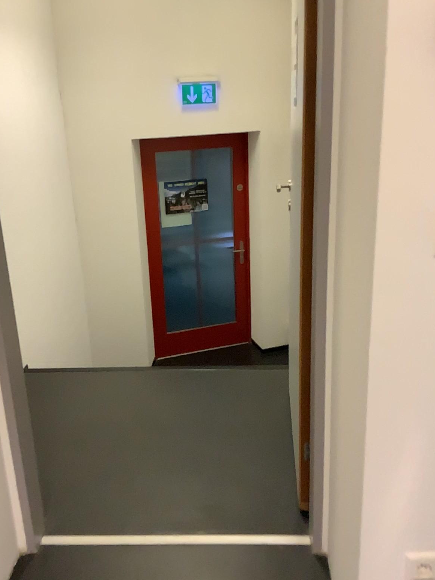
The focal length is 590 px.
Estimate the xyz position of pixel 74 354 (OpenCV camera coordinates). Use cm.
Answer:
(-108, 48, 445)

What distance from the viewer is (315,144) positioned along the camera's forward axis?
1.69m

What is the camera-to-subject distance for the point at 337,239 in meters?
1.55

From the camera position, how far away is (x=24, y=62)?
11.9 feet

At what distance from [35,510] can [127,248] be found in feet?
10.3

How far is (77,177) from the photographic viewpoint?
467cm

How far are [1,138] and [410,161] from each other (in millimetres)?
2715

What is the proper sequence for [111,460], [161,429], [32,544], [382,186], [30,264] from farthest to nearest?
[30,264] → [161,429] → [111,460] → [32,544] → [382,186]

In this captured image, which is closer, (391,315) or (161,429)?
(391,315)

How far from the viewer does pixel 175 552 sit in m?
1.92

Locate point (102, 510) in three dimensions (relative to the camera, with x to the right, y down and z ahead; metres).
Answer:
(-0.41, 0.79, 2.12)

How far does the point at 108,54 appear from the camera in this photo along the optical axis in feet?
14.7

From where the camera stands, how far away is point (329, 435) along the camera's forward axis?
1700 mm

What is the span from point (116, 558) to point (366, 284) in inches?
50.1

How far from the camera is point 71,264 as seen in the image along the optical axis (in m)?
4.55

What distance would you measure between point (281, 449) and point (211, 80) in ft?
11.1

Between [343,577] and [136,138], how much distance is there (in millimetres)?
3861

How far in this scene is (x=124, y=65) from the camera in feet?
14.9

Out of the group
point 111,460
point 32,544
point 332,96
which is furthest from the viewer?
point 111,460

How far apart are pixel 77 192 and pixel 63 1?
139cm

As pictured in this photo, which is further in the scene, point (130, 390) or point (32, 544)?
point (130, 390)

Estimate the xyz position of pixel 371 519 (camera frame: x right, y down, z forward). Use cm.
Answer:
(34, 51, 133)
